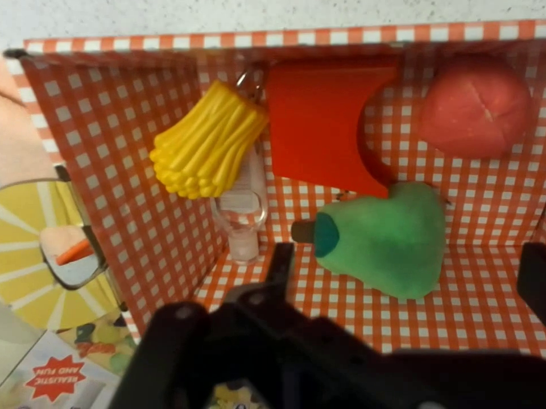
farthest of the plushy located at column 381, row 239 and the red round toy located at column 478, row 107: The plushy
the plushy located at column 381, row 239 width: 8 centimetres
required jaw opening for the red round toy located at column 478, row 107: 5 centimetres
